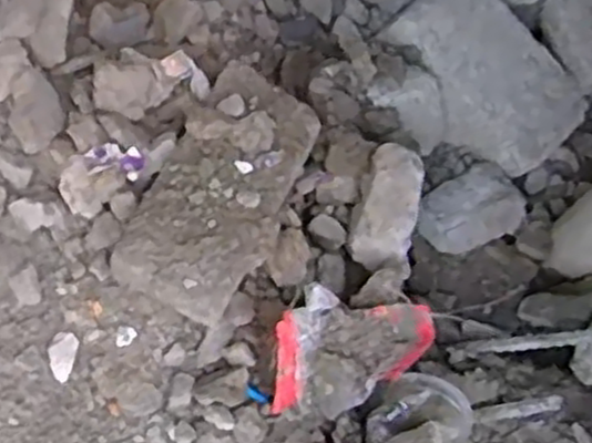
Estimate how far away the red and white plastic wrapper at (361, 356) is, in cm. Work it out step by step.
Edges: (275, 338), (435, 338)
Actual size ≈ 12.9 cm
Apparent size = 435 - 275 = 160 px
Focal length ≈ 860 px
Distance = focal length * actual size / apparent size = 860 * 12.9 / 160 = 69.3 cm
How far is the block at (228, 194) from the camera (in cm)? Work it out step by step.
Edges: (281, 88), (156, 302)
Actual size ≈ 21.0 cm
Apparent size = sqrt((281 - 156)^2 + (302 - 88)^2) = 248 px
Distance = focal length * actual size / apparent size = 860 * 21.0 / 248 = 72.8 cm
